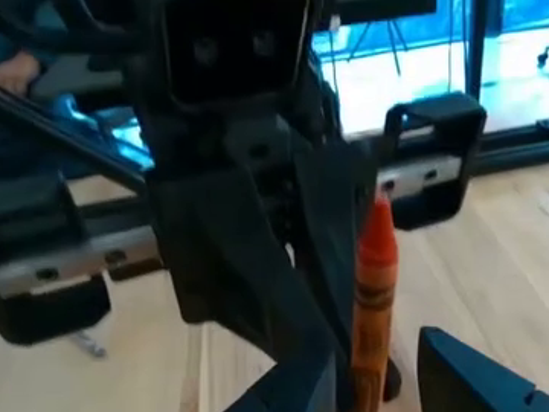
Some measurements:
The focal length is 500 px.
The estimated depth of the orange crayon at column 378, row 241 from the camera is 9.5 centimetres.
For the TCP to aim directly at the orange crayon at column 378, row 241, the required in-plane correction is 0.2 centimetres to the left and 2.6 centimetres up.
